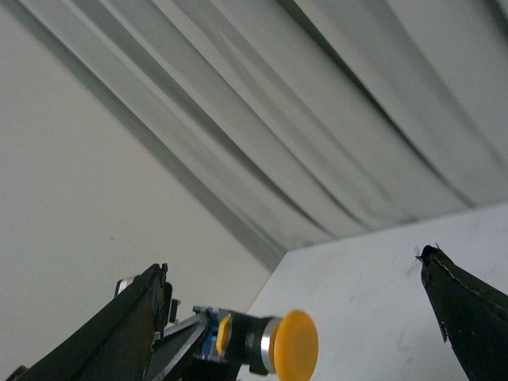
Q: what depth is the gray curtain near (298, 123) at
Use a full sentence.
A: In this image, the depth of the gray curtain near (298, 123) is roughly 591 millimetres.
